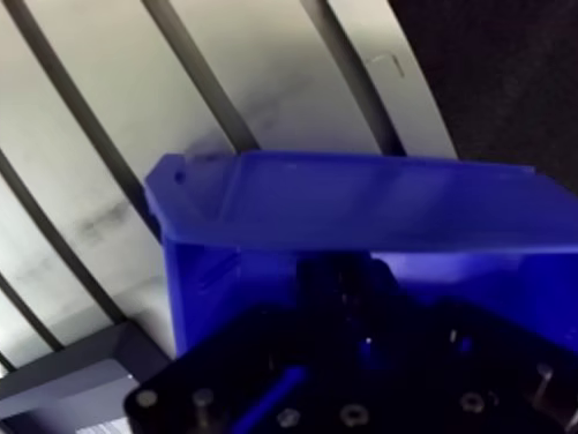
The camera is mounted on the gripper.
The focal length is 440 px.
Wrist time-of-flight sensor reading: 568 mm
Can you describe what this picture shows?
A dark gripper with several screw heads is in front of a blue bin, which rests on a pale surface with dark slots, with a dark-framed object at the lower left.
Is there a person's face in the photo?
No, there isn't.
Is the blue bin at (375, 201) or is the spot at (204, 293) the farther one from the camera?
the spot at (204, 293)
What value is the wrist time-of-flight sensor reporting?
568 mm
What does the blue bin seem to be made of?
It seems to be made of plastic.
